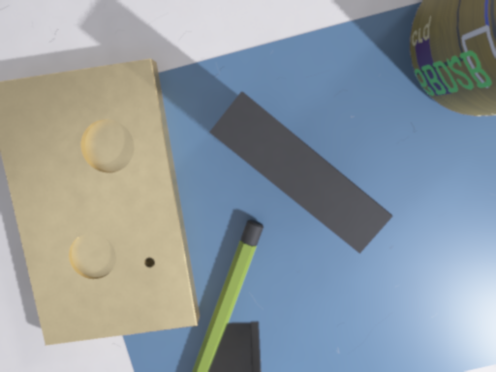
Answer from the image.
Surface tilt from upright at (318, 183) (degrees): 90 deg
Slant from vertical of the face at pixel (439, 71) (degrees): 0 deg
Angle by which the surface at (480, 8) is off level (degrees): 90 deg
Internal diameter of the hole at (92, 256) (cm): 2.5 centimetres
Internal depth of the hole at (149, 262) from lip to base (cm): 1.1 centimetres
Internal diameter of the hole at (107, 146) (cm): 2.7 centimetres
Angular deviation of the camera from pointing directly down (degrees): 8 deg
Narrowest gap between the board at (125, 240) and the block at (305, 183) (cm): 2.7 centimetres
